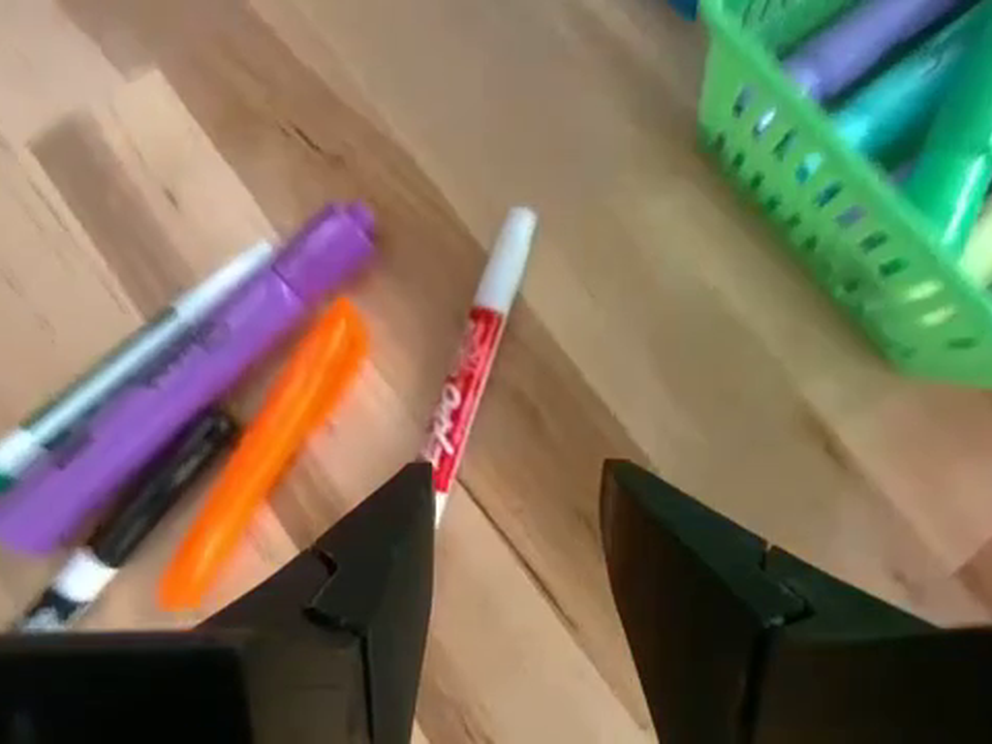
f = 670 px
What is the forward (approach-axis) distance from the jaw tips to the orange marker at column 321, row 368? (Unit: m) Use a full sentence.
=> In the pointing direction, the distance still to close between the jaws and the orange marker at column 321, row 368 is 0.070 m.
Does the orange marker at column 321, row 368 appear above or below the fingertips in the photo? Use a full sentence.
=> In the photo, the orange marker at column 321, row 368 is above the fingertips.
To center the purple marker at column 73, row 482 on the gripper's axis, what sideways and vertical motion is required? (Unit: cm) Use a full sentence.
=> The alignment correction needed for the purple marker at column 73, row 482 in gripper coordinates is 10.7 cm to the left and 2.8 cm down.
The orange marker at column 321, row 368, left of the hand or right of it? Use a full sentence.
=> To center on the orange marker at column 321, row 368, the arm must translate left.
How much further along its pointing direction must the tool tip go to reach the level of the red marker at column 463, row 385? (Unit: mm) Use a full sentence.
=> Along the tool axis, the red marker at column 463, row 385 sits beyond the tool tip by 69 mm.
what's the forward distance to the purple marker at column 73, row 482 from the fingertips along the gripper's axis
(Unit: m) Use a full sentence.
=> Counting only the direction the gripper points, the purple marker at column 73, row 482 is ahead of the jaw tips by 0.049 m.
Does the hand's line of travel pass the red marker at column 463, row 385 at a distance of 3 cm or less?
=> Yes
